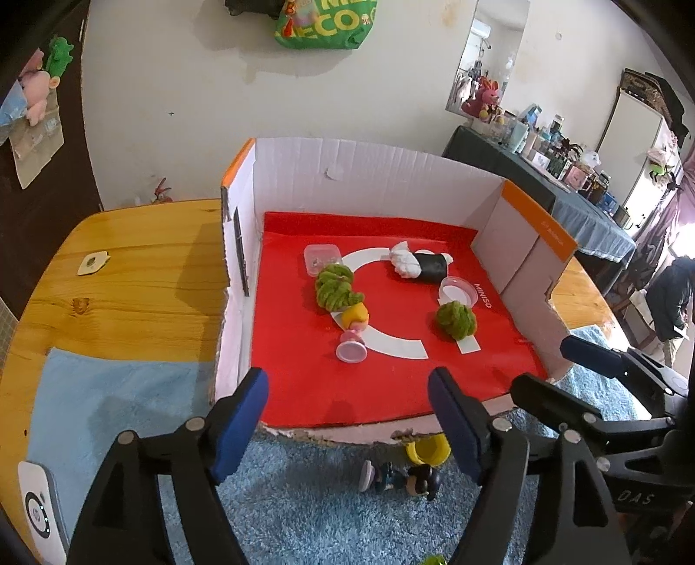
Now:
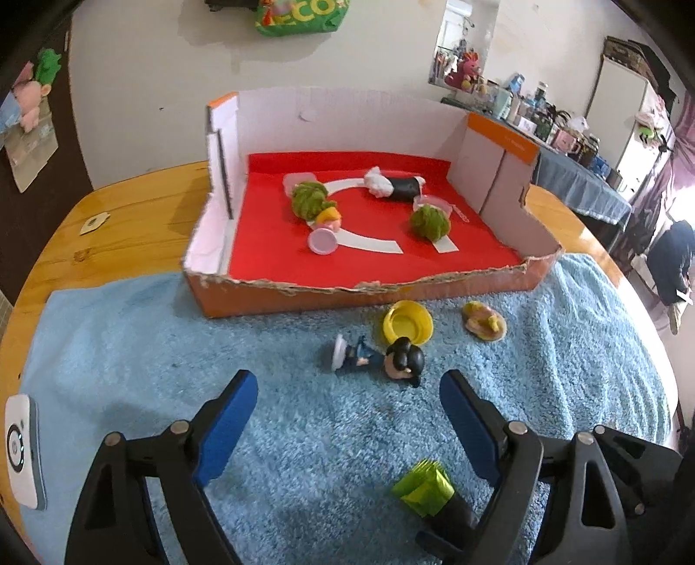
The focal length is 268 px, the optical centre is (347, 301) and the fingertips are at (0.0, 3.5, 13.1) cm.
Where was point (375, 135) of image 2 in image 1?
[404, 201]
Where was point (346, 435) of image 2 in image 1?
[369, 539]
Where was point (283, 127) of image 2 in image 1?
[305, 184]
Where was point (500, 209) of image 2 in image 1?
[524, 297]
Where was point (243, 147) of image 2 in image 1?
[259, 202]
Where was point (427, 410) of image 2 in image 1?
[437, 515]
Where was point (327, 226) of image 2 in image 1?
[356, 334]
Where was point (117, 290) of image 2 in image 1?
[125, 374]
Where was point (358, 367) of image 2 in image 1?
[383, 491]
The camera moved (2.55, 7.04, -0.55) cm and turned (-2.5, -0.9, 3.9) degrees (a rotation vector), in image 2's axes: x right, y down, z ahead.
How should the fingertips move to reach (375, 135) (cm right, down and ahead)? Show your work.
In image 1: (404, 201)
Lens distortion: too large to triangulate
Depth ~ 26.9 cm
Right of the camera ~ 3.2 cm
Down from the camera ~ -19.4 cm
Offset = (right, down, depth) - fingertips = (3.2, -19.4, 26.9) - (0.0, 3.5, 13.1) = (3.2, -22.9, 13.8) cm
Is that point where the fingertips would close? no
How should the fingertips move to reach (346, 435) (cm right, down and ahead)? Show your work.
In image 1: (369, 539)
Lens distortion: too large to triangulate
Depth ~ 12.6 cm
Right of the camera ~ -0.1 cm
Down from the camera ~ 6.9 cm
Offset = (right, down, depth) - fingertips = (-0.1, 6.9, 12.6) - (0.0, 3.5, 13.1) = (-0.1, 3.4, -0.5) cm
Is that point where the fingertips would close? no
